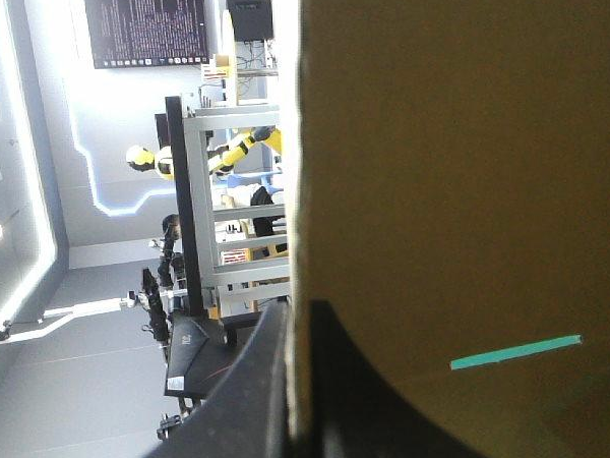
How far is the point at (97, 275) from me, looking through this camera? I need it in m. Round it. Answer in JSON.
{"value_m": 5.5}
depth of the point at (12, 354)
I need it in m. Round it. Answer in JSON.
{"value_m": 4.1}
What is the depth value of the point at (199, 46)? I need it in m. Round it. Answer in JSON.
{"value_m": 5.4}
Is the point at (72, 392) further back in the scene than the point at (62, 288)? Answer in JSON.
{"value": false}
